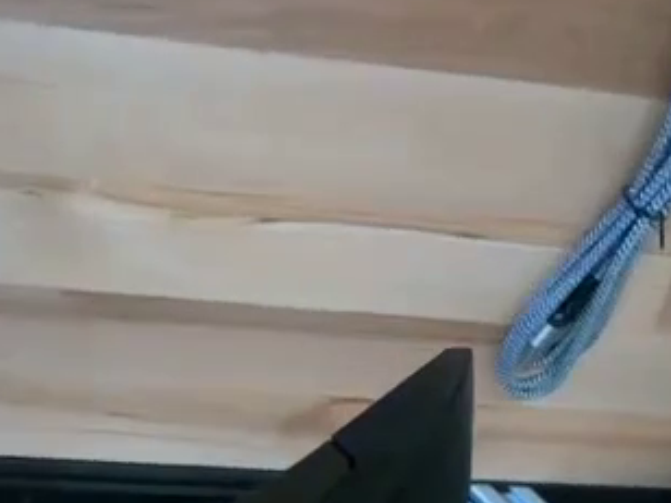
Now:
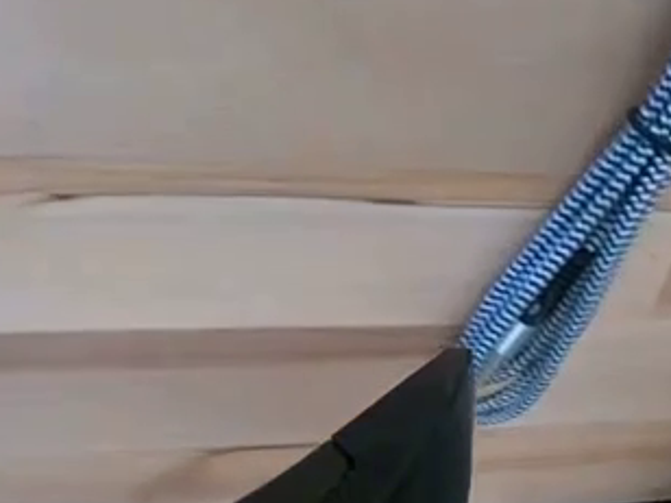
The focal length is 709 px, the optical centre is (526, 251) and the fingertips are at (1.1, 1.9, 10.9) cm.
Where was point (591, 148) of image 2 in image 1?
[602, 209]
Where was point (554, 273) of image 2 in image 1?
[570, 292]
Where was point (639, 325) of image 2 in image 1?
[644, 337]
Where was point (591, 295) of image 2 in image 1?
[600, 310]
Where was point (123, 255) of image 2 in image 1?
[296, 259]
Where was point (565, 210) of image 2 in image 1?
[579, 250]
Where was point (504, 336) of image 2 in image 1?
[536, 334]
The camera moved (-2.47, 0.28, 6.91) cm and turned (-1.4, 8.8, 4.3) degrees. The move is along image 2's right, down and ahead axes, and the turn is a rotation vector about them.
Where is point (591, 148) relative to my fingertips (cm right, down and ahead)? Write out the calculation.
Match in image 1: (602, 209)
Lens distortion: small
With the camera's turn undone = (602, 209) rotated by (1.4, -8.8, -4.3) degrees = (489, 190)
Disparity in x = 489 - 591 = -102 px
Pixels from centre = 489 - 526 = -37 px
Depth = (focal length * move right - pixels from centre * move ahead) / disparity = (709 * (-2.47) - (-37) * 6.91) / (-102) = (-1751.23 - (-255.67)) / (-102) = -1495.56 / (-102) = 14.7 cm
Right of the camera = (x - centre x) * depth / focal length = (591 - 526) * 14.7 / 709 = 1.3 cm
Down from the camera = (y - centre y) * depth / focal length = (148 - 251) * 14.7 / 709 = -2.1 cm
From the fingertips = (right, down, depth) - fingertips = (1.3, -2.1, 14.7) - (1.1, 1.9, 10.9) = (0.2, -4.0, 3.8) cm
Would closing now pinch that exact spot? no
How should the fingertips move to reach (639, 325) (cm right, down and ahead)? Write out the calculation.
Match in image 1: (644, 337)
Lens distortion: small
With the camera's turn undone = (644, 337) rotated by (1.4, -8.8, -4.3) degrees = (539, 313)
Disparity in x = 539 - 639 = -100 px
Pixels from centre = 539 - 526 = 13 px
Depth = (focal length * move right - pixels from centre * move ahead) / disparity = (709 * (-2.47) - 13 * 6.91) / (-100) = (-1751.23 - 89.83) / (-100) = -1841.06 / (-100) = 18.4 cm
Right of the camera = (x - centre x) * depth / focal length = (639 - 526) * 18.4 / 709 = 2.9 cm
Down from the camera = (y - centre y) * depth / focal length = (325 - 251) * 18.4 / 709 = 1.9 cm
From the fingertips = (right, down, depth) - fingertips = (2.9, 1.9, 18.4) - (1.1, 1.9, 10.9) = (1.8, 0.0, 7.5) cm
Would closing now pinch that exact spot? no
